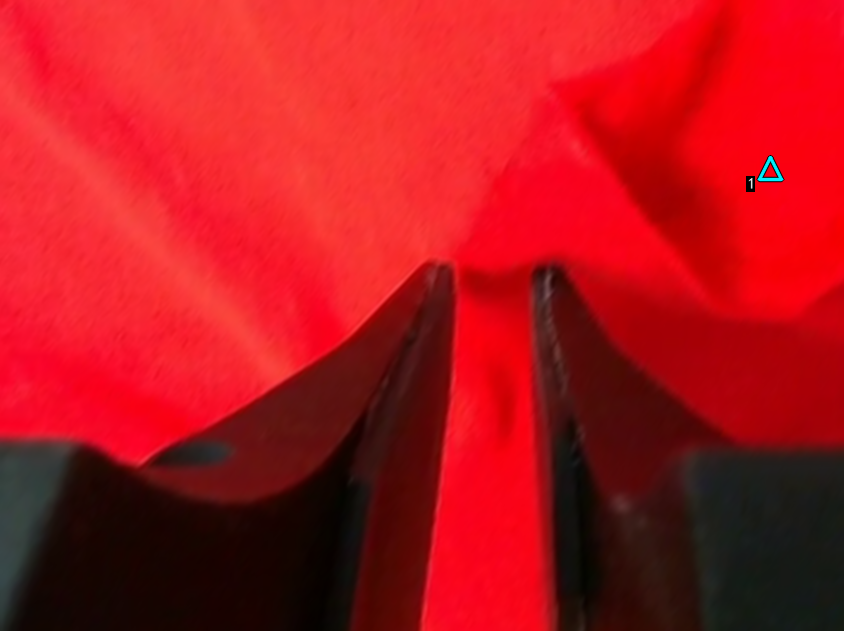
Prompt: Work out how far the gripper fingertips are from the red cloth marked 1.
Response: 51 mm

